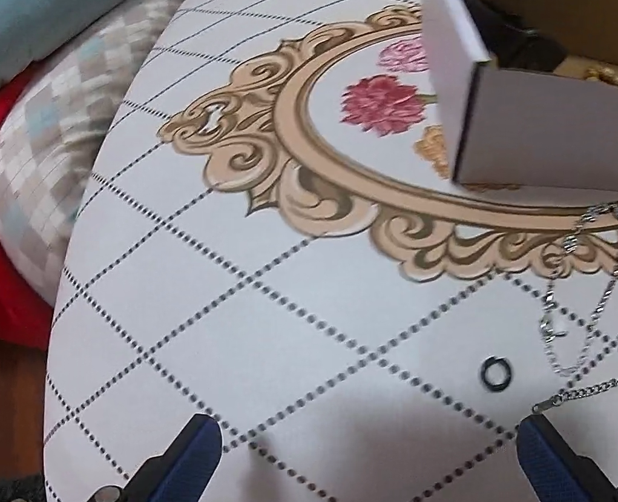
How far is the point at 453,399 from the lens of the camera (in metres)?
0.124

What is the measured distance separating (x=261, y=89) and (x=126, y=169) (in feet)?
0.313

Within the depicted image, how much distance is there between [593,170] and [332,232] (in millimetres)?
125

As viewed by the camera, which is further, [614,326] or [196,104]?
[196,104]

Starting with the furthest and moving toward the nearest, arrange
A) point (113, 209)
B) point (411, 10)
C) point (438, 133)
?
point (411, 10) > point (113, 209) > point (438, 133)

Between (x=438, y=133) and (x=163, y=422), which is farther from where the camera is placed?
(x=438, y=133)

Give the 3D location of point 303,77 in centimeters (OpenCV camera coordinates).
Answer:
(-0.7, -10.5, 20.9)

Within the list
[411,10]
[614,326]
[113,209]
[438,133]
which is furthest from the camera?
[411,10]

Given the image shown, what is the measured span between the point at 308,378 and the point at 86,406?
12.4 cm

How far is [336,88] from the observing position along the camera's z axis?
7.85 inches

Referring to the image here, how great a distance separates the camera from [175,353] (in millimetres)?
157

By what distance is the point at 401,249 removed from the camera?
0.153 m

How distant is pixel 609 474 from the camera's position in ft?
0.307

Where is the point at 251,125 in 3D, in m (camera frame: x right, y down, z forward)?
(-0.034, -0.071, 0.200)

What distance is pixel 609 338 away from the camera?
0.116 meters

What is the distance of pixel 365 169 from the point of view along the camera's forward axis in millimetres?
172

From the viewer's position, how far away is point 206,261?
17.1 centimetres

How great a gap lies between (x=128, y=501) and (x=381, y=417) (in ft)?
0.316

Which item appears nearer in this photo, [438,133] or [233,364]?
[233,364]

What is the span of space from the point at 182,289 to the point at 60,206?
16.1 cm

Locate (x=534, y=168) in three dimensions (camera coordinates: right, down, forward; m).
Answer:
(0.097, -0.040, 0.139)

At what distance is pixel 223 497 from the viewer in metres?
0.128

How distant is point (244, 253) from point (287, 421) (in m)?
0.076
